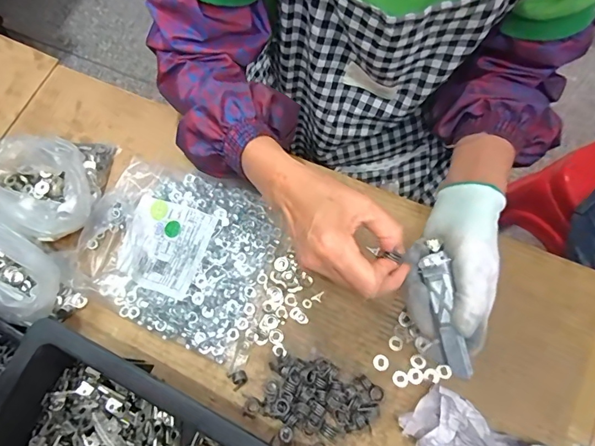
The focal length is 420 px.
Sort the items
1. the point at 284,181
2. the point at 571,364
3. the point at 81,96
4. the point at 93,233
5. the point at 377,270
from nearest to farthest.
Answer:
1. the point at 377,270
2. the point at 284,181
3. the point at 571,364
4. the point at 93,233
5. the point at 81,96

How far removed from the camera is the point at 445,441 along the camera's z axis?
38.6 centimetres

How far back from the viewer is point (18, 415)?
13.99 inches

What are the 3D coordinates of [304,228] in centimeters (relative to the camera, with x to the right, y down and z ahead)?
(0.5, 0.4, 32.3)

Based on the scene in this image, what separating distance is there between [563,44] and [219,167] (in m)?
0.349

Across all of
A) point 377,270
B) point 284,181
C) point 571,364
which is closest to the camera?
point 377,270

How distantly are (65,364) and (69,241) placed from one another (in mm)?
155

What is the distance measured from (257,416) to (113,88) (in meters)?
0.447

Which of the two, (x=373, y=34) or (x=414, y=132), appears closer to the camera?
(x=373, y=34)

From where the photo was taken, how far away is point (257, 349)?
441 mm

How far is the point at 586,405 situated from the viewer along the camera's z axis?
1.357ft

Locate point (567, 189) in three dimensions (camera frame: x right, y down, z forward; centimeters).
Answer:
(46.9, -5.8, 75.6)

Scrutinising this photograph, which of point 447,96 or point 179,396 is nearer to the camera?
point 179,396

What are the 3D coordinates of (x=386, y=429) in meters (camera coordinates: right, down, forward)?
(0.087, 0.203, 0.415)

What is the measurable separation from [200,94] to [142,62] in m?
1.182

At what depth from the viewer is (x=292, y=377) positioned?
425mm

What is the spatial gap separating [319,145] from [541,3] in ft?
0.886

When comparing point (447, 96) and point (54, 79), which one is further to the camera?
point (54, 79)

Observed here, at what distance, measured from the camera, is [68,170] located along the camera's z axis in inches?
17.95

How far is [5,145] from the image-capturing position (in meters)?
0.471

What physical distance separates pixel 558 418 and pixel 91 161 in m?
0.569

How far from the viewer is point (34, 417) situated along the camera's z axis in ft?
1.228

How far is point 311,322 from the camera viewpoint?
17.70 inches
